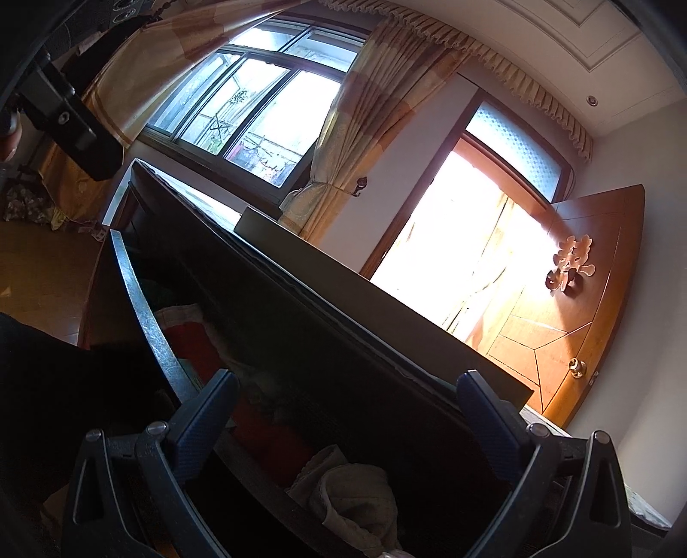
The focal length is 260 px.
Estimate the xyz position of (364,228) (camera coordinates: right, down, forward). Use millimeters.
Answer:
(90, -349, 1329)

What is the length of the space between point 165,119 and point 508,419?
248.5cm

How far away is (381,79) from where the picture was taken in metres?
1.141

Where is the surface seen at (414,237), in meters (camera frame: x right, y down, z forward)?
(0.782, -0.683, 2.953)

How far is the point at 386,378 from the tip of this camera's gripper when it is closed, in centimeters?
2.1

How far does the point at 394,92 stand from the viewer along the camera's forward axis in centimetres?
117.2

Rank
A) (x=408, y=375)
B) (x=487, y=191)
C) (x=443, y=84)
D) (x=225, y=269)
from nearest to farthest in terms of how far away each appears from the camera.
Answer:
(x=408, y=375), (x=225, y=269), (x=443, y=84), (x=487, y=191)

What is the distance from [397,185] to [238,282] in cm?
131.2

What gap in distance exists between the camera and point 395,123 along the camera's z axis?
3.967ft

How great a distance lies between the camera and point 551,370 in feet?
2.545

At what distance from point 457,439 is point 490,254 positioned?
3.310 metres

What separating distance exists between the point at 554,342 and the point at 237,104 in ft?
7.599

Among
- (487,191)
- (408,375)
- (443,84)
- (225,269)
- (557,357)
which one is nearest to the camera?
(408,375)

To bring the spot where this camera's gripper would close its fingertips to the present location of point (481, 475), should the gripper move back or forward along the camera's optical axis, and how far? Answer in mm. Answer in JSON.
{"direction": "back", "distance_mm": 23}

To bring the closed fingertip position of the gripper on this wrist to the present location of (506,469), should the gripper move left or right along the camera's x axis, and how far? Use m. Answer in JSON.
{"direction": "right", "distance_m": 0.050}

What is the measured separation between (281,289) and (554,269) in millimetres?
1373

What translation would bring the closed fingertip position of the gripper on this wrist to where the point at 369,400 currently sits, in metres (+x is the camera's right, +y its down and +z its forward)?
(0.012, 0.021, 0.007)

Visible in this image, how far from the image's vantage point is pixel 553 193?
4.296 feet

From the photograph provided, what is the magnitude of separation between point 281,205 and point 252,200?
211 millimetres

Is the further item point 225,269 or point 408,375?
point 225,269

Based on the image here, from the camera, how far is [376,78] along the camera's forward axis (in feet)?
3.726

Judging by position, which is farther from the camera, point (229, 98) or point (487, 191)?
point (487, 191)

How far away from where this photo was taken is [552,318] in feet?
2.970

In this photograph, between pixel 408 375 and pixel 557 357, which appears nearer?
pixel 408 375

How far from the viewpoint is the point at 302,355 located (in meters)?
0.156

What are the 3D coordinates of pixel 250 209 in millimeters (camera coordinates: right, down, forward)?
(-96, -87, 244)

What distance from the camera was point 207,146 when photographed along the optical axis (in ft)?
4.644
